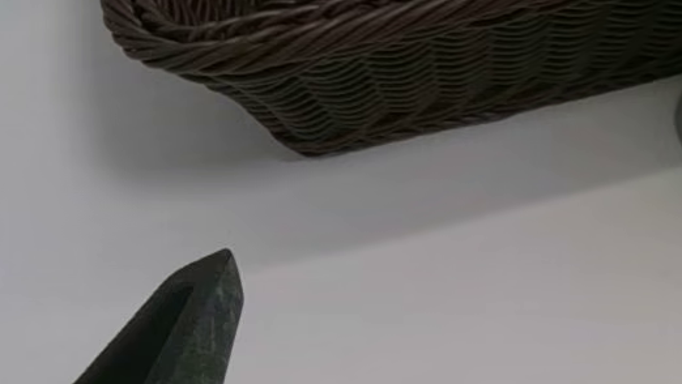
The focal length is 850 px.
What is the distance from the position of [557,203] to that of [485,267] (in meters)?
0.04

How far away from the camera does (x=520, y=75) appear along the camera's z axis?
0.34m

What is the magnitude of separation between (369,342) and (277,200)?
0.08 meters

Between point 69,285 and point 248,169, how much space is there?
87mm

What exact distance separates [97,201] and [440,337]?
0.17 meters

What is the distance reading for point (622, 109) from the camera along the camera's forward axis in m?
0.36

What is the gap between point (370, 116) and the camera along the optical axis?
0.35 m

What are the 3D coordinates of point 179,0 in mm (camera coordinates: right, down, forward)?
(-57, -69, 339)

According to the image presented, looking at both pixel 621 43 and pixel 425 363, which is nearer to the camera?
pixel 425 363

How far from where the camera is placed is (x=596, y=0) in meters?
0.29

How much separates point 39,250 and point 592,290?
230 millimetres

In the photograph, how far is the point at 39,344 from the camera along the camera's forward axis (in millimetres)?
348

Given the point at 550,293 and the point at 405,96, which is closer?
the point at 550,293

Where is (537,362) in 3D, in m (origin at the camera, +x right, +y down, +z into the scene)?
(0.071, 0.061, 0.294)

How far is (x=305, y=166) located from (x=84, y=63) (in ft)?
0.45

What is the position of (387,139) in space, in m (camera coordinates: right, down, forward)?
(0.021, -0.022, 0.368)

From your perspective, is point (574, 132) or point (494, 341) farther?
point (574, 132)

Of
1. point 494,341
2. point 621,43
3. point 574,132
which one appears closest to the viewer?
point 494,341

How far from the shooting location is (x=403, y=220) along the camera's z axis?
1.134ft

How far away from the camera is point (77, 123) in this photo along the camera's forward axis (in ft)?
1.38

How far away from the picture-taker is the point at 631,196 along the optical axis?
328 mm

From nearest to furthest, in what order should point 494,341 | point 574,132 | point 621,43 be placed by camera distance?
1. point 494,341
2. point 621,43
3. point 574,132

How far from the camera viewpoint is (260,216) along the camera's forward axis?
36.3cm
